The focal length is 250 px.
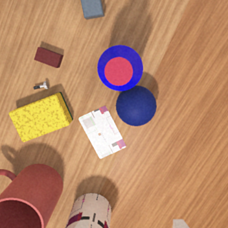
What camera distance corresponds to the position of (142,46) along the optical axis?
415 mm

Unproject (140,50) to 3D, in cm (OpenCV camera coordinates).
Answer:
(4.6, -10.8, 41.7)

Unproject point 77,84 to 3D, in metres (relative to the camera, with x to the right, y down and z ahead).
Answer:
(-0.062, -0.052, 0.438)

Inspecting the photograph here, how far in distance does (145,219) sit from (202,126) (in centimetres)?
21.3

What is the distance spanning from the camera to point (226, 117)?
1.431 ft

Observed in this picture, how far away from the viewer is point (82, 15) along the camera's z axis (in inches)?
16.08

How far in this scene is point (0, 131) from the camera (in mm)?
467

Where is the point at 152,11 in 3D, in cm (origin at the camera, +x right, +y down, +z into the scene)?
(6.3, -16.9, 40.0)

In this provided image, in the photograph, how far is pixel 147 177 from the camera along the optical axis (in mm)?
474

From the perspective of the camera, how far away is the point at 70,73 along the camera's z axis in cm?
43.4

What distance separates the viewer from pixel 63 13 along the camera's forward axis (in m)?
0.410

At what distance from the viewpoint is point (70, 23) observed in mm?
413

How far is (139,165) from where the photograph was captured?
1.538ft
